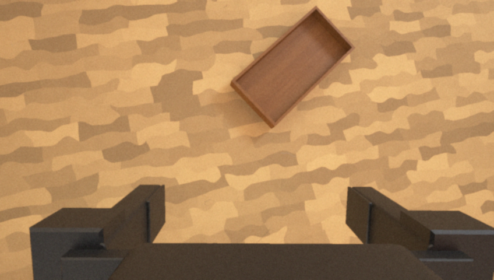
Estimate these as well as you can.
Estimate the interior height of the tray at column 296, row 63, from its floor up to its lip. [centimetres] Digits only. 0.8
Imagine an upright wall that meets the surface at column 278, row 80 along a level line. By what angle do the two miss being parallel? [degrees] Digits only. 90
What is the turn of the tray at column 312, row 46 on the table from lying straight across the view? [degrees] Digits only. 44
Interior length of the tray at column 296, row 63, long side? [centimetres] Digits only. 8.4
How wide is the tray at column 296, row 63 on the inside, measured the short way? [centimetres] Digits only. 3.9
